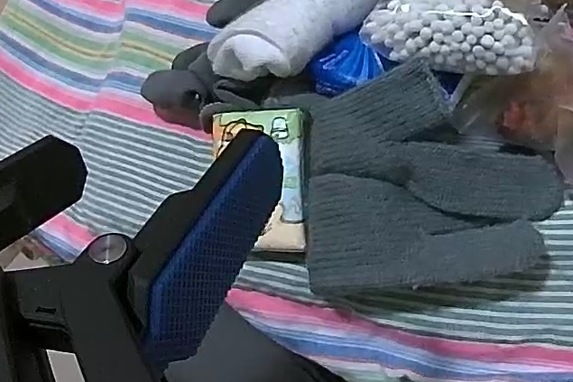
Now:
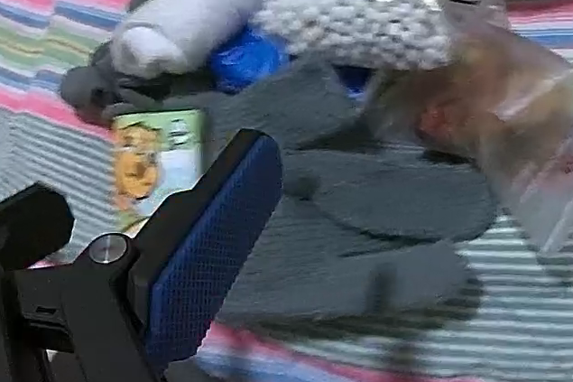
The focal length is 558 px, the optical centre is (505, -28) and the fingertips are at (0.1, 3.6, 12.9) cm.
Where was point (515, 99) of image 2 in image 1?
out of view
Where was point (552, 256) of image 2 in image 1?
out of view
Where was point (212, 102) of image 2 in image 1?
[311, 102]
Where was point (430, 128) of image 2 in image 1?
[513, 124]
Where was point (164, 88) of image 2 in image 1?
[263, 90]
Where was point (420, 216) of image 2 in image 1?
[498, 199]
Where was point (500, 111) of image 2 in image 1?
out of view
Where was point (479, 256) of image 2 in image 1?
[550, 233]
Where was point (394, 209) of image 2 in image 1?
[477, 194]
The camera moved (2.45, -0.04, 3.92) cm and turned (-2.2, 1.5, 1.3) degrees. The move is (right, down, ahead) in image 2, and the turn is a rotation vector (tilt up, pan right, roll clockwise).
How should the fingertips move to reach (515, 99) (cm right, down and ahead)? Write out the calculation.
Match in image 1: out of view, so can't triangulate
Depth ≈ 18.5 cm
Right of the camera = (x − centre x) × depth / focal length = (515 − 505) × 18.5 / 558 = 0.3 cm
Down from the camera = (y − centre y) × depth / focal length = (99 − (-28)) × 18.5 / 558 = 4.2 cm
From the fingertips = (right, down, depth) − fingertips = (0.3, 4.2, 18.5) − (0.1, 3.6, 12.9) = (0.2, 0.6, 5.6) cm
Between the fingers? no
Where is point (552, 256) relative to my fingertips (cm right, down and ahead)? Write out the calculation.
Match in image 1: out of view, so can't triangulate
Depth ≈ 18.1 cm
Right of the camera ≈ 1.7 cm
Down from the camera ≈ 10.2 cm
From the fingertips = (right, down, depth) − fingertips = (1.7, 10.2, 18.1) − (0.1, 3.6, 12.9) = (1.6, 6.6, 5.2) cm
Between the fingers? no
